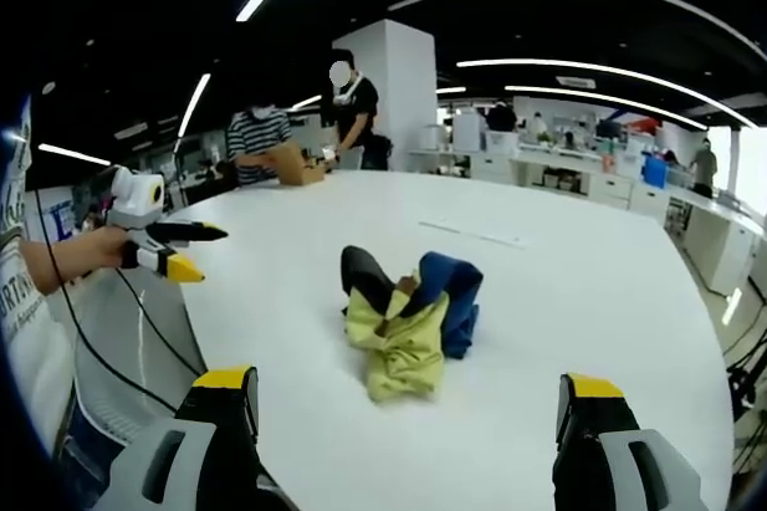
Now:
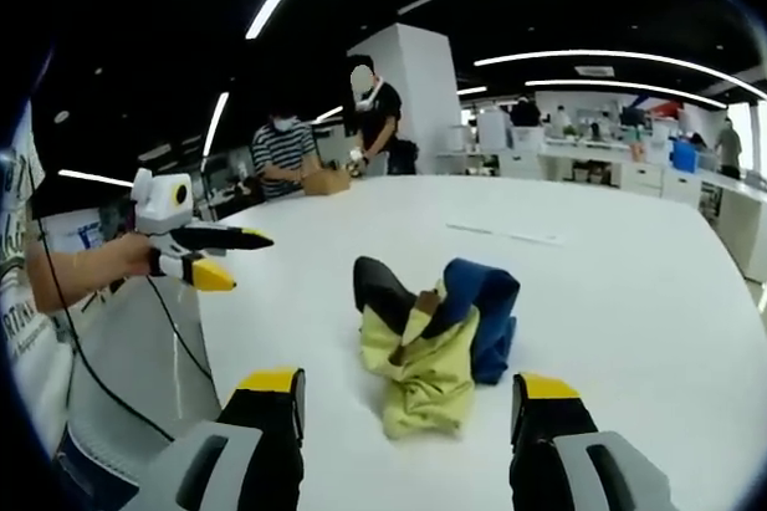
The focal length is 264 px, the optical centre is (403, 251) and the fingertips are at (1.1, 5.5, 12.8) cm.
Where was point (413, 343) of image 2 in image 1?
[394, 319]
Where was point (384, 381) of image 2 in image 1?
[366, 352]
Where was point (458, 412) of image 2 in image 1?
[431, 377]
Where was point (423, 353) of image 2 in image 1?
[401, 329]
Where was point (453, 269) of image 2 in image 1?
[427, 260]
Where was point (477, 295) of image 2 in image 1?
[447, 283]
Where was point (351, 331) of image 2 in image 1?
[332, 312]
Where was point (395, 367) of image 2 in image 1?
[380, 338]
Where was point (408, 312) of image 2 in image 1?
[390, 293]
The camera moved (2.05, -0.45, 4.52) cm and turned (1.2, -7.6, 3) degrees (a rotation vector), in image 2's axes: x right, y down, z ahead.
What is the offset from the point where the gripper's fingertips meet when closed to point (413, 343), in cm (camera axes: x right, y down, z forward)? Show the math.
In image 1: (394, 319)
Lens distortion: too large to triangulate
Depth ≈ 22.3 cm
Right of the camera ≈ 0.9 cm
Down from the camera ≈ 8.1 cm
From the fingertips = (right, down, depth) - fingertips = (0.9, 8.1, 22.3) - (1.1, 5.5, 12.8) = (-0.2, 2.6, 9.5) cm
Between the fingers? no
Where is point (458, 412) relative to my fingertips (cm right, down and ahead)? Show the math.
In image 1: (431, 377)
Lens distortion: too large to triangulate
Depth ≈ 18.4 cm
Right of the camera ≈ 4.4 cm
Down from the camera ≈ 13.2 cm
From the fingertips = (right, down, depth) - fingertips = (4.4, 13.2, 18.4) - (1.1, 5.5, 12.8) = (3.3, 7.7, 5.6) cm
Between the fingers? no
